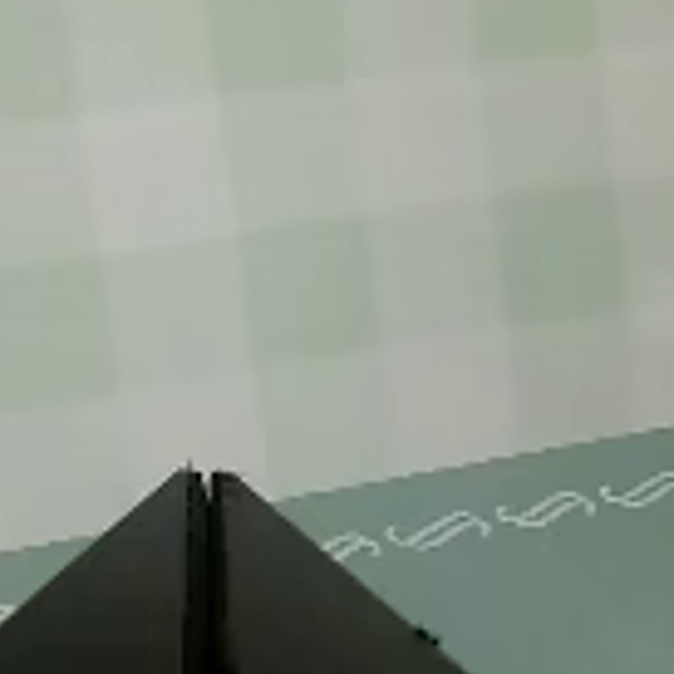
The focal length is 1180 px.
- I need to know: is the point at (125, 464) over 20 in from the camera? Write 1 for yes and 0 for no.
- 0
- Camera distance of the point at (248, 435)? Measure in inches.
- 13.3 in
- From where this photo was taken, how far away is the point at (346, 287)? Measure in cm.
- 34.2 cm
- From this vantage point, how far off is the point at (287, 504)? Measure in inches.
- 13.5 in
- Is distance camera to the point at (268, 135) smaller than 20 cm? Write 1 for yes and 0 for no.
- 0
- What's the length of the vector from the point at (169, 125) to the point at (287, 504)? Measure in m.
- 0.113 m
